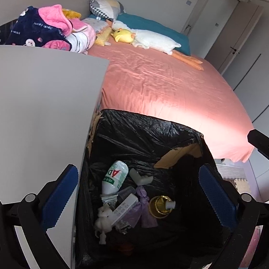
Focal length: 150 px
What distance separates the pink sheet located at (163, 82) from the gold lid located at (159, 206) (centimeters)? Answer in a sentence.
Measured point to point, the pink sheet located at (163, 82) and the gold lid located at (159, 206) are 80.6 cm apart.

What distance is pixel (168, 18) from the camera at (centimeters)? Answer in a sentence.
The distance from the camera to pixel (168, 18) is 214.8 cm.

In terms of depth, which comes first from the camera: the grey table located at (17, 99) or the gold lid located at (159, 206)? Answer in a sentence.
Comparing how far the grey table located at (17, 99) and the gold lid located at (159, 206) are from the camera, the nearer is the grey table.

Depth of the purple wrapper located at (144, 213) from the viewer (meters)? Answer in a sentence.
Measured from the camera, the purple wrapper located at (144, 213) is 0.423 m away.

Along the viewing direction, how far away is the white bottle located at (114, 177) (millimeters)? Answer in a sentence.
The white bottle located at (114, 177) sits 446 mm from the camera.

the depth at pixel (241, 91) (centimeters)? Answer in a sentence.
Pixel (241, 91) sits 192.7 cm from the camera.

